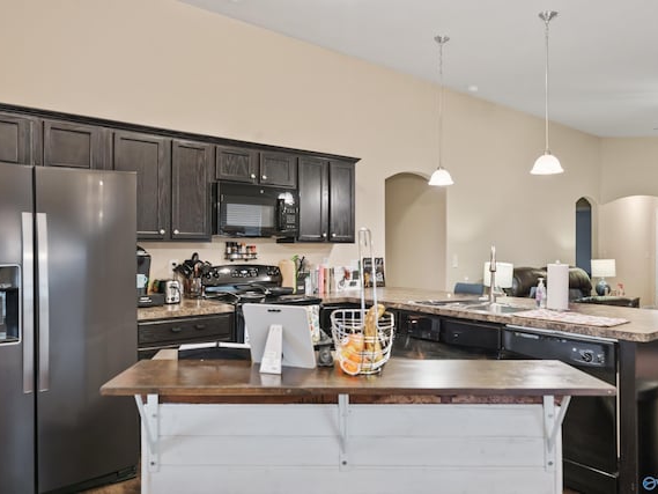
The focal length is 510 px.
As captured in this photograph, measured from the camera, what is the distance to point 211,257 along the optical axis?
13.9 feet

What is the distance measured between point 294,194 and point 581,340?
259 centimetres

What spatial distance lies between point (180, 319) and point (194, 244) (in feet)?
3.12

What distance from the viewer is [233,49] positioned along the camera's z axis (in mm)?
4428

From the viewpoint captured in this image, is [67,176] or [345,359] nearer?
[345,359]

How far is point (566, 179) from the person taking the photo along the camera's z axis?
8214 mm

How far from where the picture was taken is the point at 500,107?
23.0 feet

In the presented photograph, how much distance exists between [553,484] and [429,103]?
5.02 m

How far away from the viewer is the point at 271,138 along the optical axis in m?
4.68

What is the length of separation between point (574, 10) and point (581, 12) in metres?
0.07

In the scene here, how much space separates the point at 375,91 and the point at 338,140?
799 mm

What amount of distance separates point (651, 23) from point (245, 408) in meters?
4.75

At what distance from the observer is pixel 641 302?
10.0m

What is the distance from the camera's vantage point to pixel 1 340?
2552mm

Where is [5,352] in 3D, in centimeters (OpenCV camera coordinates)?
(-162, 53, 255)

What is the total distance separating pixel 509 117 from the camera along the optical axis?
7.14 m

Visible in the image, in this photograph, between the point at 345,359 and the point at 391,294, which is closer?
the point at 345,359

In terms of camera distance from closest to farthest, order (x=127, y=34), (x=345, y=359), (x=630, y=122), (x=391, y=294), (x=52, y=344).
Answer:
(x=345, y=359) < (x=52, y=344) < (x=127, y=34) < (x=391, y=294) < (x=630, y=122)

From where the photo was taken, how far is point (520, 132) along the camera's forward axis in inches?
288

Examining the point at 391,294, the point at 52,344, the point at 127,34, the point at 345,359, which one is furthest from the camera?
the point at 391,294

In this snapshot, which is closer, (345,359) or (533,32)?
(345,359)

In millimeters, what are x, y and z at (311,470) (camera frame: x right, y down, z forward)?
(-60, 770, 1774)

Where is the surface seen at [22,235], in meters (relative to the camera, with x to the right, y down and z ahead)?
(-1.55, -0.06, 2.58)
